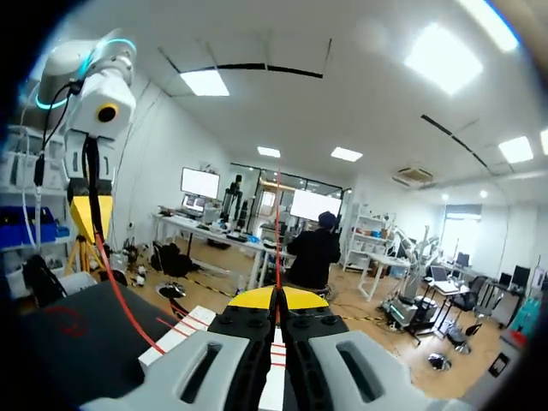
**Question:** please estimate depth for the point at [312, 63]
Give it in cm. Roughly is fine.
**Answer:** Estimated at 131 cm.

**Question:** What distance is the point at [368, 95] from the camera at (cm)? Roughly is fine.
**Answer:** 154 cm.

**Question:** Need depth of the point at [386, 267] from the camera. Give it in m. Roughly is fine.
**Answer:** The point at [386, 267] sits about 3.99 m away.

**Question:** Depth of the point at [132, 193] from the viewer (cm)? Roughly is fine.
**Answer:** About 207 cm.

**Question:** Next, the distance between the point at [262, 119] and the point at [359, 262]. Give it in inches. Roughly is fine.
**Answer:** Best guess: 160 in.

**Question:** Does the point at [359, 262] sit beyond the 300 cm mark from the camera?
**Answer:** Yes.

